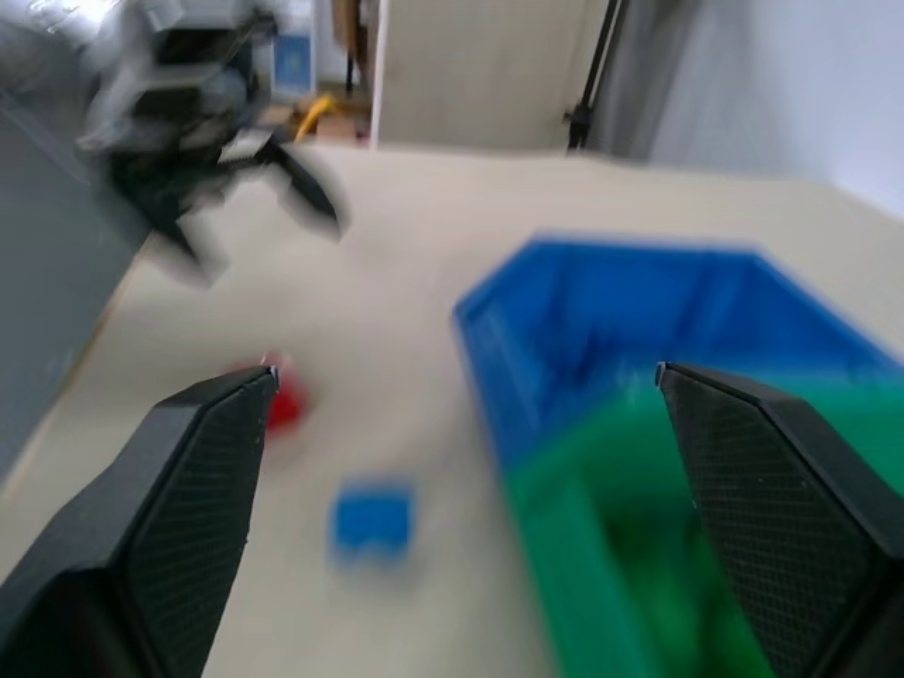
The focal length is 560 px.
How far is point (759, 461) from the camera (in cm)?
7.2
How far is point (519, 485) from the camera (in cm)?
21.9
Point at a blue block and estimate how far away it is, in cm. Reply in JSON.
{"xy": [372, 514], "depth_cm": 22.0}
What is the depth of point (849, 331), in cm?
26.2
